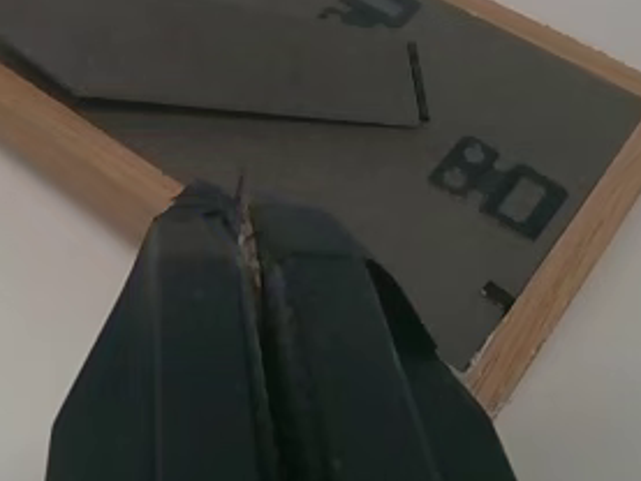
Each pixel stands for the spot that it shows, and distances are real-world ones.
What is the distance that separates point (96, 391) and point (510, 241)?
0.457ft

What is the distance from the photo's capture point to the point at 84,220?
21.1 cm

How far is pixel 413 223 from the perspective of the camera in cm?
19.4

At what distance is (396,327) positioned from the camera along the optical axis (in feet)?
0.245

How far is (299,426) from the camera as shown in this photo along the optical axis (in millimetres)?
64

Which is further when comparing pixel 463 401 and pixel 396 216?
pixel 396 216

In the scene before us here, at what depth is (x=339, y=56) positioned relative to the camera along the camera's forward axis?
0.216 metres

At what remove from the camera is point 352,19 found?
0.228 metres

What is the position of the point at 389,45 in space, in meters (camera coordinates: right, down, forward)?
(0.016, -0.047, 0.223)

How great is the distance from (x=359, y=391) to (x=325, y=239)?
18 mm

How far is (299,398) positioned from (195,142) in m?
0.134

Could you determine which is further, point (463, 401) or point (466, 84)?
point (466, 84)

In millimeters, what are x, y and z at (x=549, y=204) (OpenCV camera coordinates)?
(47, -8, 204)

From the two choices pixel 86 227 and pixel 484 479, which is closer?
pixel 484 479

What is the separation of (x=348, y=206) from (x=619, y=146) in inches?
2.62

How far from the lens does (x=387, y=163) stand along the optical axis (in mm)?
202

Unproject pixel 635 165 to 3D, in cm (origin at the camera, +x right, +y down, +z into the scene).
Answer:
(6.9, -1.7, 21.6)

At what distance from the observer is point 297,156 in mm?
197

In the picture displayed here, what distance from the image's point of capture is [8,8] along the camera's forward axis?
211 mm

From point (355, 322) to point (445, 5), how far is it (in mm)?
180

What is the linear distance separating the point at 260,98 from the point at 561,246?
0.070m
